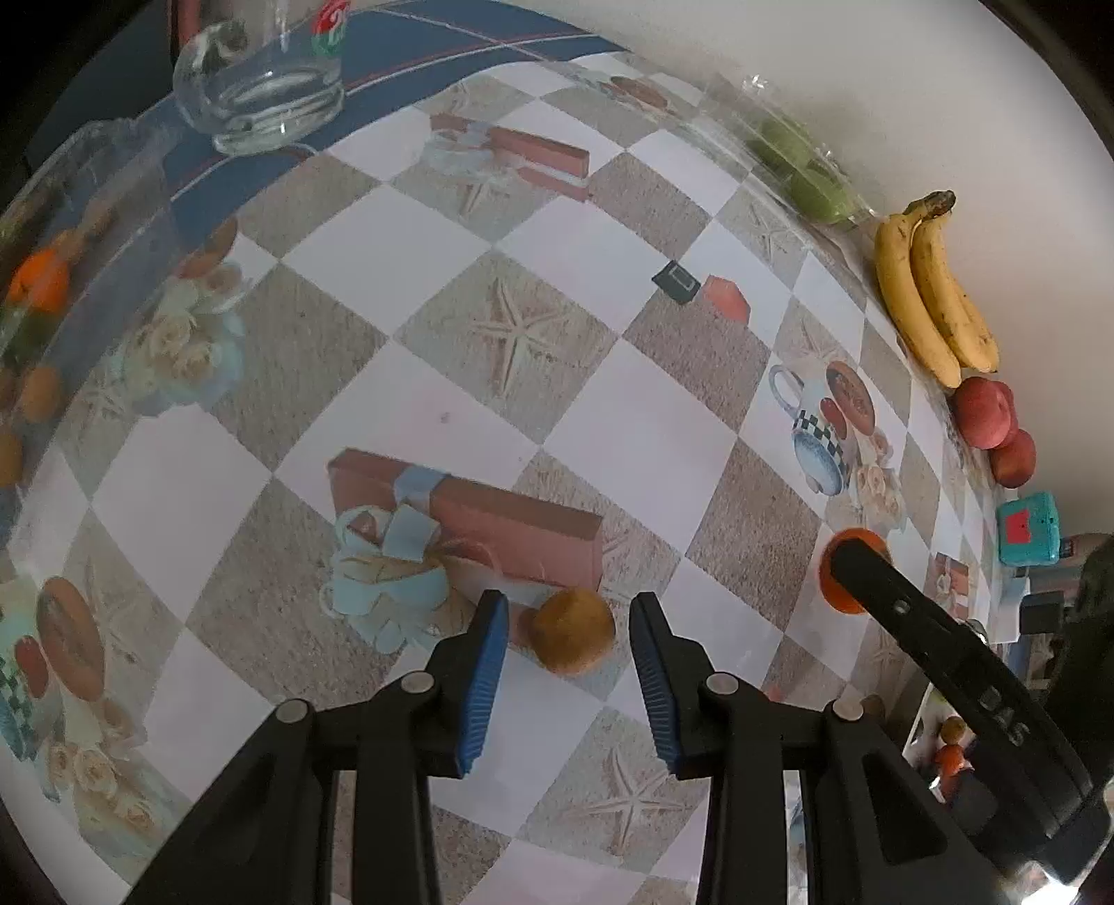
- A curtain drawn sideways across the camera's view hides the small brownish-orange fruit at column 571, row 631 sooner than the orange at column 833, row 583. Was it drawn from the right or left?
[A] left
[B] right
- A
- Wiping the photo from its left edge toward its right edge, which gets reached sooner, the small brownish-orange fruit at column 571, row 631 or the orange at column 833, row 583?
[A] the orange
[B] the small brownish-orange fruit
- B
